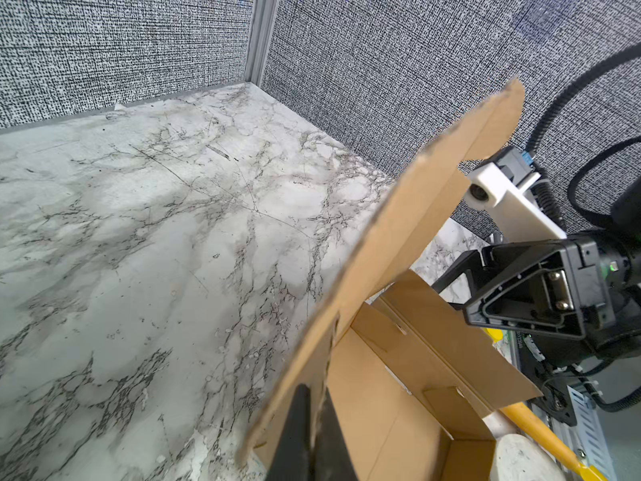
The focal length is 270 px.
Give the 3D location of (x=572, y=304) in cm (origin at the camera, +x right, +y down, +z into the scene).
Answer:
(18.2, 4.4, 20.2)

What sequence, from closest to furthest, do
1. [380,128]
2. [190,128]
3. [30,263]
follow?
[30,263] < [190,128] < [380,128]

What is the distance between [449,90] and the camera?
0.592 m

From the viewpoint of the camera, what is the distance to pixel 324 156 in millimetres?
580

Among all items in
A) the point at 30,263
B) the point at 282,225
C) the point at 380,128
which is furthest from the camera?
the point at 380,128

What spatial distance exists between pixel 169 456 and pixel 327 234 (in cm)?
30.7

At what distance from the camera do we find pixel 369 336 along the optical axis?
0.308m

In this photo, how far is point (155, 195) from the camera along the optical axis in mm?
337

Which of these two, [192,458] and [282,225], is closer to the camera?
[192,458]

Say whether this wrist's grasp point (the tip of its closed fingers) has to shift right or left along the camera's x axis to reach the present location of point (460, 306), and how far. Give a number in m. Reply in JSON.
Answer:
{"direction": "right", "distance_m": 0.143}

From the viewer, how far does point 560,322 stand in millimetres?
202

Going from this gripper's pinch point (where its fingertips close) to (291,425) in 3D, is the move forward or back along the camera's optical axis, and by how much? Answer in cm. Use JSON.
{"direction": "back", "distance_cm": 2.1}

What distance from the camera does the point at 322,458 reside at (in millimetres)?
62

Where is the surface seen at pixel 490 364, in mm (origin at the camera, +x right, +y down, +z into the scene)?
(159, 109, 258)

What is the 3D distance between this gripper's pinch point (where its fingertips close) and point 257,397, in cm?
17.8

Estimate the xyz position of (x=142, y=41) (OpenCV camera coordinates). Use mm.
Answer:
(-296, -308, 441)

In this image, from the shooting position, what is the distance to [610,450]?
377 mm

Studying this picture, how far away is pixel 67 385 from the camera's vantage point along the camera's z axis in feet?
0.632

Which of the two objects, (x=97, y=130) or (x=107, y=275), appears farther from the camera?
(x=97, y=130)

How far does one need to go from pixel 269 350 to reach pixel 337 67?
623mm

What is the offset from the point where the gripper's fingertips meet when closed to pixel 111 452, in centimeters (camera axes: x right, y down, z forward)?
(-14.4, 8.7, 8.8)

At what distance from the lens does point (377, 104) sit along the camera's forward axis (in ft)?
2.143

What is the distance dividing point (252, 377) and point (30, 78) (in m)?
0.451

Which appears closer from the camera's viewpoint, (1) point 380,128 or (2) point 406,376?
(2) point 406,376

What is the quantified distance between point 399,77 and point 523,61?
0.221 metres

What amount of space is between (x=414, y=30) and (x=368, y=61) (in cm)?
10.2

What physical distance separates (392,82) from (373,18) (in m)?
0.122
